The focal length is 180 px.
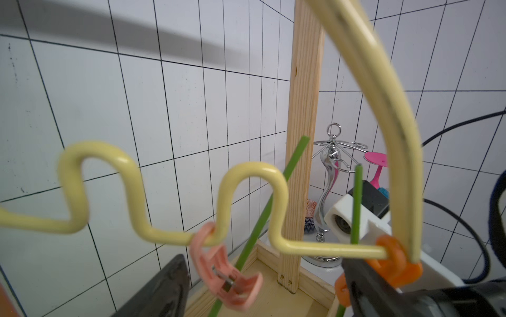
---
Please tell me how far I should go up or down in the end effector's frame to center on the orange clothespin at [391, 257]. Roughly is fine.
Up by 13 mm.
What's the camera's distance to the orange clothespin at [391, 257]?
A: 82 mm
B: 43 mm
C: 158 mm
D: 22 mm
A
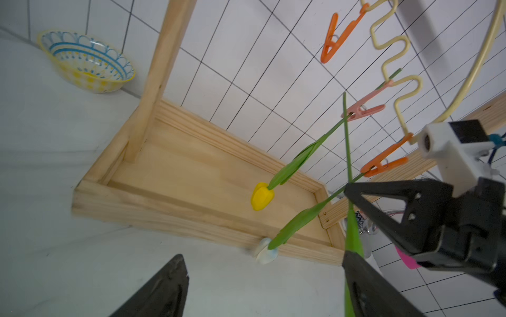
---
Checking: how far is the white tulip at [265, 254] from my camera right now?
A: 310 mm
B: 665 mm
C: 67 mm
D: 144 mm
A
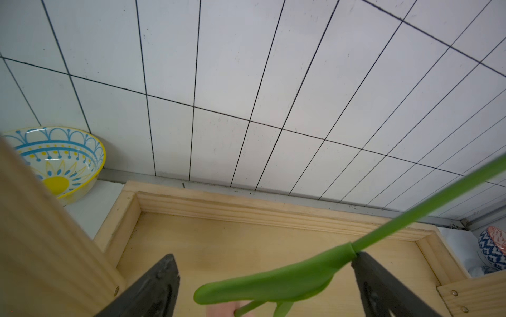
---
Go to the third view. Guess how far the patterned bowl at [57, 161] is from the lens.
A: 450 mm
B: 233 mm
B
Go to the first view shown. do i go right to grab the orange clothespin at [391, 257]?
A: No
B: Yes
B
